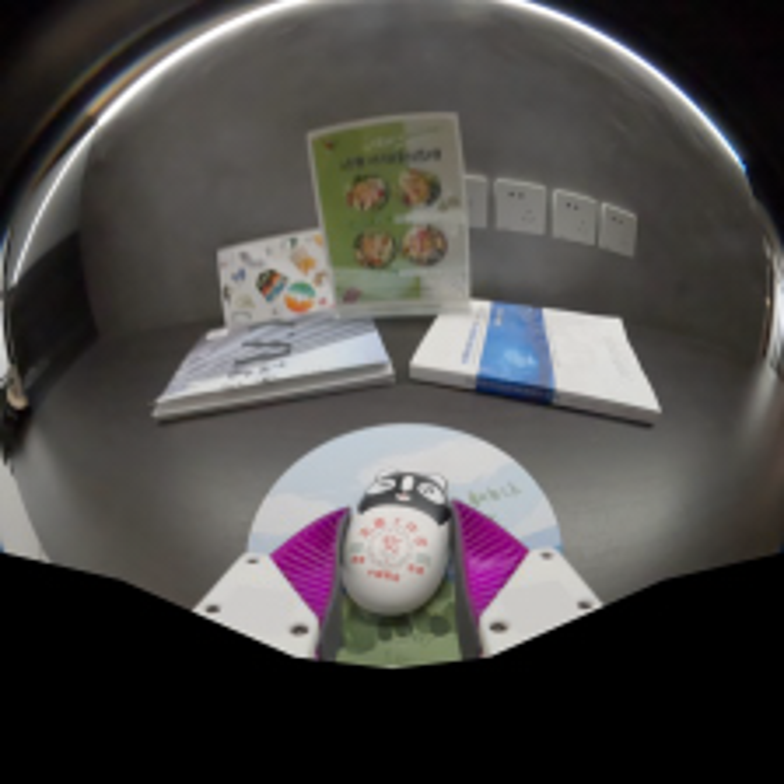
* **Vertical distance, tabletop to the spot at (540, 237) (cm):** 14.1
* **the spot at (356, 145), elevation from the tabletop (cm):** 28.4
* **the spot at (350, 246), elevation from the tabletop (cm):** 12.6
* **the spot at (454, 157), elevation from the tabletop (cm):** 25.8
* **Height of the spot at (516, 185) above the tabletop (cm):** 22.9
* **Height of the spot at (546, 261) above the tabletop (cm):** 9.8
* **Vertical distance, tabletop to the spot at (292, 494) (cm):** 0.0
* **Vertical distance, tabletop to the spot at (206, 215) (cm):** 23.2
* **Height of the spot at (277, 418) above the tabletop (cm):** 0.0
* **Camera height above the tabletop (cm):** 19.2
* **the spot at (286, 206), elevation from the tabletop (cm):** 20.4
